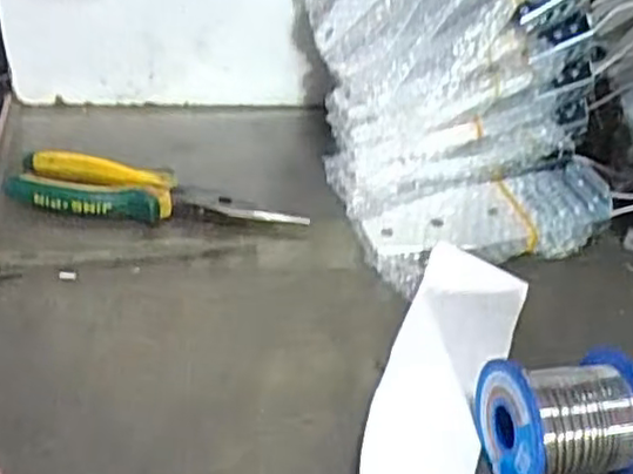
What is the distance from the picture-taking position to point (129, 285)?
467 mm

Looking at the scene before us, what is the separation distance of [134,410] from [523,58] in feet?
1.07

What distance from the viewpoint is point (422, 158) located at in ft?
1.74

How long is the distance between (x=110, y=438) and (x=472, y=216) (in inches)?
10.56

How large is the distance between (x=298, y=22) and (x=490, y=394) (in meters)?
0.33

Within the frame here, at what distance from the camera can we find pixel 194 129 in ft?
2.02

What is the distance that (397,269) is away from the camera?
0.49 meters

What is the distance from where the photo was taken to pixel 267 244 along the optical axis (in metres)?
0.51

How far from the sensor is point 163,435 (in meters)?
0.39

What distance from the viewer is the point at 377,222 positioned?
510mm

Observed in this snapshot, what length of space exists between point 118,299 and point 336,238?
150mm

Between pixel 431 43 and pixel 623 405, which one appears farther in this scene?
pixel 431 43

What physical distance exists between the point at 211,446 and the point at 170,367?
0.191 feet

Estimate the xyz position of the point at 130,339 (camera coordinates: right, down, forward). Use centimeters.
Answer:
(-10.4, 5.8, 43.4)

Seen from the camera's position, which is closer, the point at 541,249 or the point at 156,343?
the point at 156,343

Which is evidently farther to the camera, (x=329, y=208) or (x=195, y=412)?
(x=329, y=208)

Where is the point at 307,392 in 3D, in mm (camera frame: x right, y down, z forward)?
(-5, 83, 414)

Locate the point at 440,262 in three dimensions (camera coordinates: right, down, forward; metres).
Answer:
(0.077, 0.016, 0.479)

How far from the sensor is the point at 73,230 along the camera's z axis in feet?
1.64

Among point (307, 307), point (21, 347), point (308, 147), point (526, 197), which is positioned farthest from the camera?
point (308, 147)

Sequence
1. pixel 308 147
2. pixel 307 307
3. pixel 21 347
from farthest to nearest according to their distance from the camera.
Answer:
pixel 308 147
pixel 307 307
pixel 21 347

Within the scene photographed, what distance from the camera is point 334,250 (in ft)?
1.68

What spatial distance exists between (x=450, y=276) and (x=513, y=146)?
12.0 cm
